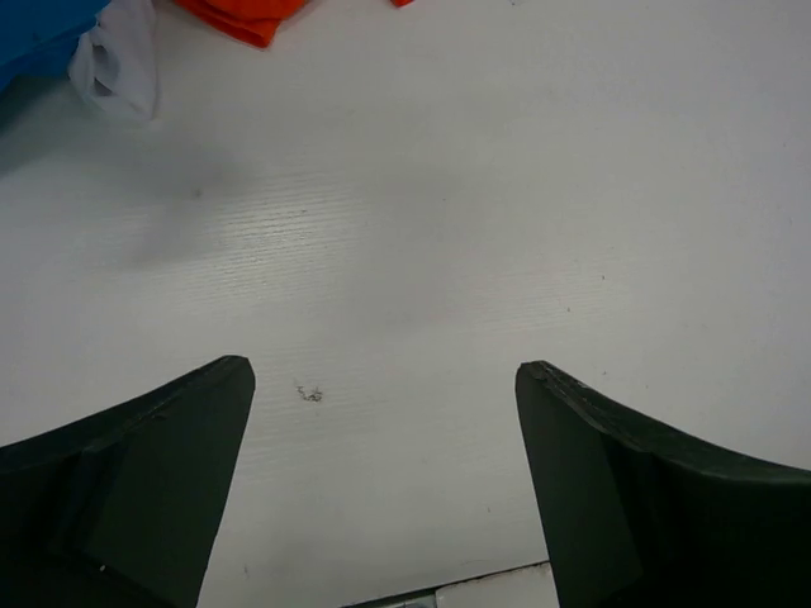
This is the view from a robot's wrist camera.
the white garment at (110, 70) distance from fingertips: 11.8 in.
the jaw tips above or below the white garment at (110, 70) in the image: Below.
